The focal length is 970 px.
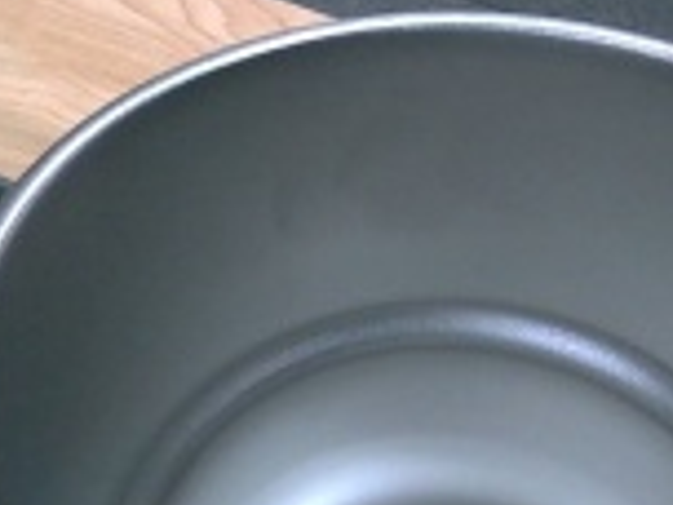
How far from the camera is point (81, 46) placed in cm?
33.0

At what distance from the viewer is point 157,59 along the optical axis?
12.85 inches

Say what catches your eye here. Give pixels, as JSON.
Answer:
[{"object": "shiny steel cup", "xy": [506, 449]}]

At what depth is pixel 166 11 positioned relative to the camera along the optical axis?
1.114 ft

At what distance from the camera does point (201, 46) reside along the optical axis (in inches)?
12.99

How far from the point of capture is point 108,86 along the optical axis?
320 millimetres
